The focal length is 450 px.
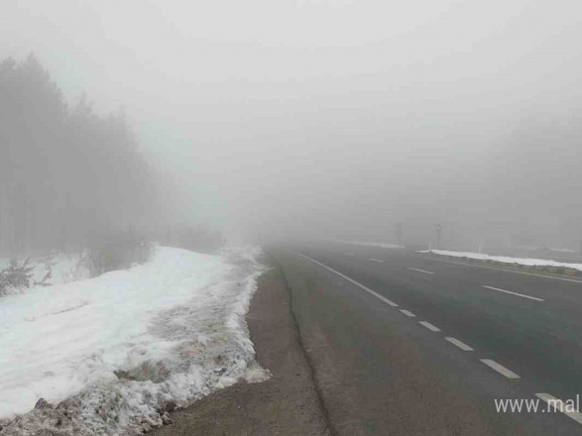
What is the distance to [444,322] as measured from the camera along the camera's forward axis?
8.33 metres

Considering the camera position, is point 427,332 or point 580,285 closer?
point 427,332

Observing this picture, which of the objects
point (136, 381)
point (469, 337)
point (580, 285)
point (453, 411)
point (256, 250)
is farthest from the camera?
point (256, 250)

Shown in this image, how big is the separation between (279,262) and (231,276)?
8.63m

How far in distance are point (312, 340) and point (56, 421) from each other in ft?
13.6

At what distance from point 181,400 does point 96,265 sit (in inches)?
615

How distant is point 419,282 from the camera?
1475 cm

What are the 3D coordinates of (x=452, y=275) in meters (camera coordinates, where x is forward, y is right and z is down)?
(16.67, 6.17, 2.24)

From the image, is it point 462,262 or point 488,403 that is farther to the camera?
point 462,262

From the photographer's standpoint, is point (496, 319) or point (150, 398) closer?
point (150, 398)

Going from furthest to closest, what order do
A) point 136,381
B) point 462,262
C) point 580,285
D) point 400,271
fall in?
point 462,262 > point 400,271 > point 580,285 > point 136,381

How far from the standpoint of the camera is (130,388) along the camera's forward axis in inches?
193

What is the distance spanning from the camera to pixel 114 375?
17.5 ft

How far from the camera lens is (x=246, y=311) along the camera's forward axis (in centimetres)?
1011

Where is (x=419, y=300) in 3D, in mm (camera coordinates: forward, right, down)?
(11069, 3253, 2101)

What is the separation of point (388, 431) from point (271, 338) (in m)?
4.07

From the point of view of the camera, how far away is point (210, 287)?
539 inches

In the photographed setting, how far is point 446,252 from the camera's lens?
3123cm

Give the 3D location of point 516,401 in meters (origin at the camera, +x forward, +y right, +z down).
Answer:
(4.32, 2.25, 1.84)

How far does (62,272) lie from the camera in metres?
22.0

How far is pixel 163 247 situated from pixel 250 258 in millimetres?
5212

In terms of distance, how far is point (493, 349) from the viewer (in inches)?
246

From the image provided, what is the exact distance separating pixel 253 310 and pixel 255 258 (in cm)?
1846
